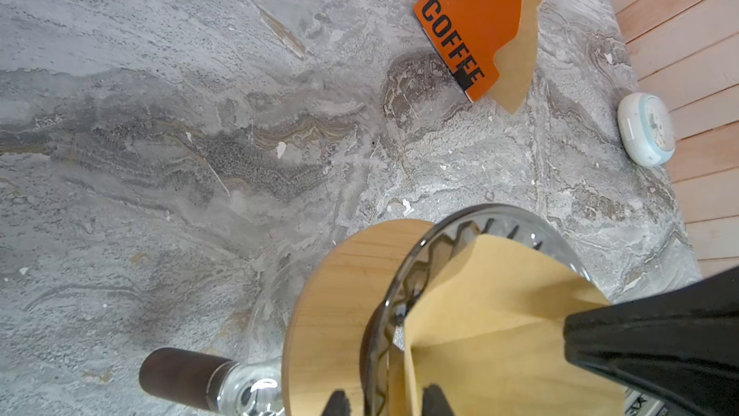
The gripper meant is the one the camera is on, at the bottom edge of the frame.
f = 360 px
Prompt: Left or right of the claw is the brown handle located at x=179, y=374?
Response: left

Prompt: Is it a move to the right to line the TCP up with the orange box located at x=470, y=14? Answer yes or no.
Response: Yes

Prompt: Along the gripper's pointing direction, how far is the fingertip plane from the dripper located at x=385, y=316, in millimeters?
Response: That'd be 14 millimeters.

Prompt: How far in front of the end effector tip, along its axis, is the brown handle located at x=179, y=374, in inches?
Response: Something like 2.1 inches.

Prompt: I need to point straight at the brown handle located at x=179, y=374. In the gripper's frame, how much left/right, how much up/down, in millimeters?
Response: The gripper should go 93 millimeters to the left and 51 millimeters down.

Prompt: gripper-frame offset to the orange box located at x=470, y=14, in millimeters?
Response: The hand-frame displacement from the fingertips to the orange box located at x=470, y=14 is 85 millimeters to the right, 86 millimeters up and 314 millimeters forward.

